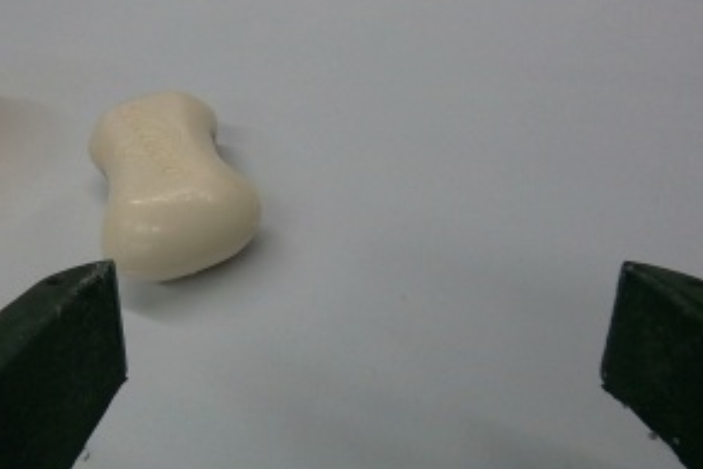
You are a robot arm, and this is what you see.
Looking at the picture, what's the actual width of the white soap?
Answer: I'd put it at 4 centimeters.
